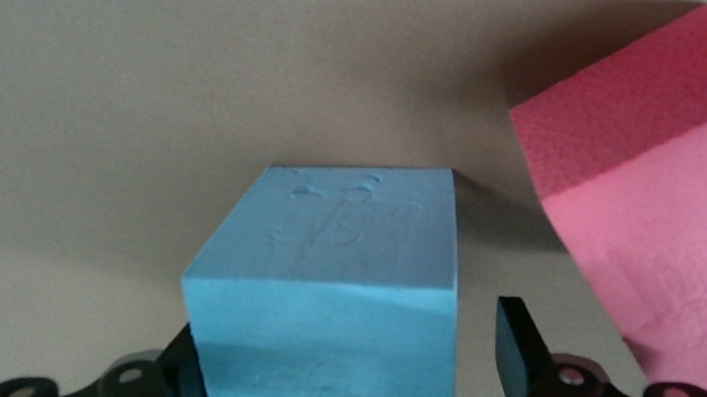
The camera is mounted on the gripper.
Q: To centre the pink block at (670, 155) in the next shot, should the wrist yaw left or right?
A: right
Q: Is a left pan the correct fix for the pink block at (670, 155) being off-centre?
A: no
